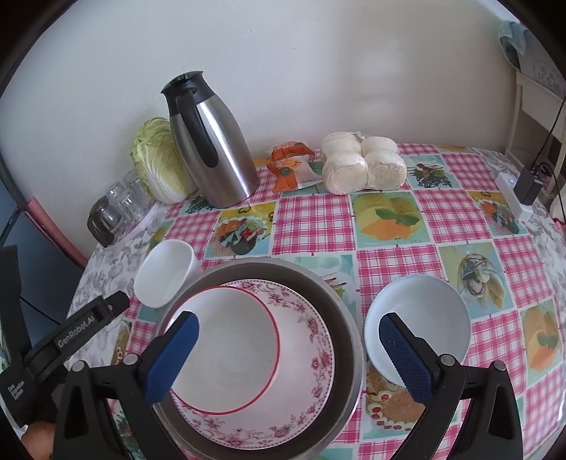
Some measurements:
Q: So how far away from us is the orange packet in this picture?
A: Approx. 37.9 centimetres
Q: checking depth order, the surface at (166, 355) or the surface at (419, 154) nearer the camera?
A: The surface at (166, 355)
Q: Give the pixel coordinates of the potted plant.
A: I can't answer that: there isn't a potted plant in the photo.
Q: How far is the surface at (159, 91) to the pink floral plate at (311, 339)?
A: Approx. 62.6 centimetres
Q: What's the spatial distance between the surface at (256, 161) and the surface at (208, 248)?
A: Approx. 27.6 centimetres
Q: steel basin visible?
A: Yes
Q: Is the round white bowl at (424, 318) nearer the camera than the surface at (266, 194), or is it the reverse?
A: The round white bowl at (424, 318)
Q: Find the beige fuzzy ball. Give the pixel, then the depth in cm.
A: I don't see any beige fuzzy ball in this image.
